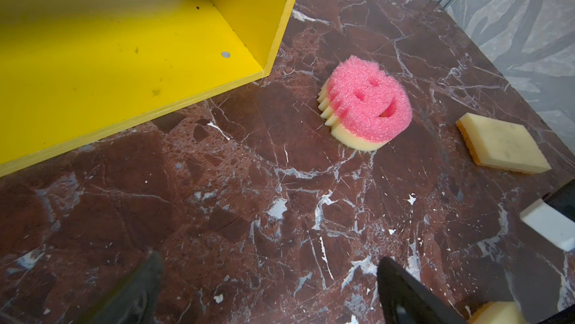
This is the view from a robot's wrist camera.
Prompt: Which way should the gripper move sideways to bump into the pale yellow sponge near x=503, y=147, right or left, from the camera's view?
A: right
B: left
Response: A: right

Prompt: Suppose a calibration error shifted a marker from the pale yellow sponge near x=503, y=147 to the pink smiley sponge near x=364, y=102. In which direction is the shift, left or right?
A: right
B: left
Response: B: left

